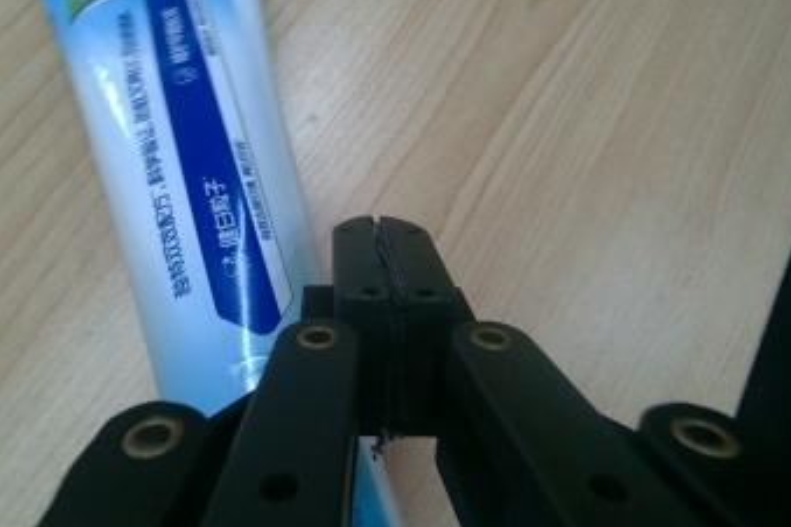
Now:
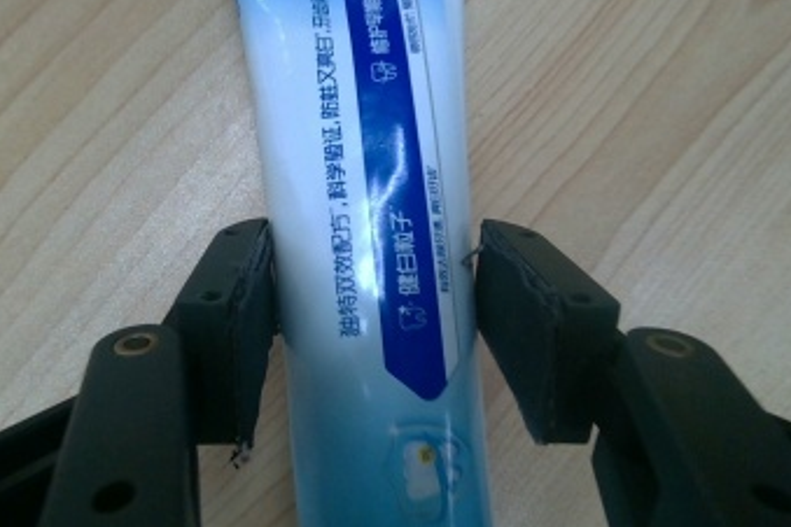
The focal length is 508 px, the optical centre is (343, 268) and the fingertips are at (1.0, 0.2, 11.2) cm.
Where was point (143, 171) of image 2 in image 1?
[4, 207]
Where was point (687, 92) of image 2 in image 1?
[492, 74]
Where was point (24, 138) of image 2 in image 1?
out of view
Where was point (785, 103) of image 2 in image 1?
[577, 73]
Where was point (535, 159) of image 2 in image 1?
[368, 147]
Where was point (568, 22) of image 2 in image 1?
[380, 31]
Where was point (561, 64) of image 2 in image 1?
[380, 65]
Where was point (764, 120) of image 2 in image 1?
[563, 88]
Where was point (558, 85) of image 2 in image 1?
[380, 82]
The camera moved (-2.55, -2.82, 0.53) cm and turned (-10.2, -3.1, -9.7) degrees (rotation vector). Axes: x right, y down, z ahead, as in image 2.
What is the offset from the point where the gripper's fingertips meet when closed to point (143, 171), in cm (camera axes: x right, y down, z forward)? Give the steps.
Same point in image 1: (4, 207)
Lens distortion: small
Corrected for the turn = (4, 207) rotated by (10.2, 3.1, 9.7) degrees = (50, 61)
Parallax in y = 61 - 171 = -110 px
Pixels from centre = 61 - 268 = -207 px
Depth = (focal length * move down - pixels from centre * move ahead) / parallax = (508 * (-2.82) - (-207) * 0.53) / (-110) = (-1432.56 - (-109.71)) / (-110) = -1322.85 / (-110) = 12.0 cm
Right of the camera = (x - centre x) * depth / focal length = (143 - 343) * 12.0 / 508 = -4.7 cm
Down from the camera = (y - centre y) * depth / focal length = (171 - 268) * 12.0 / 508 = -2.3 cm
From the fingertips = (right, down, depth) - fingertips = (-4.7, -2.3, 12.0) - (1.0, 0.2, 11.2) = (-5.7, -2.5, 0.8) cm
Between the fingers? no
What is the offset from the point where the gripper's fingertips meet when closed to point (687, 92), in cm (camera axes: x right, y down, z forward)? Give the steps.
Same point in image 1: (492, 74)
Lens distortion: small
Corrected for the turn = (492, 74) rotated by (10.2, 3.1, 9.7) degrees = (579, -9)
Parallax in x = 579 - 687 = -108 px
Pixels from centre = 579 - 343 = 236 px
Depth = (focal length * move right - pixels from centre * move ahead) / parallax = (508 * (-2.55) - 236 * 0.53) / (-108) = (-1295.4 - 125.08) / (-108) = -1420.48 / (-108) = 13.2 cm
Right of the camera = (x - centre x) * depth / focal length = (687 - 343) * 13.2 / 508 = 8.9 cm
Down from the camera = (y - centre y) * depth / focal length = (92 - 268) * 13.2 / 508 = -4.6 cm
From the fingertips = (right, down, depth) - fingertips = (8.9, -4.6, 13.2) - (1.0, 0.2, 11.2) = (7.9, -4.8, 2.0) cm
Between the fingers? no
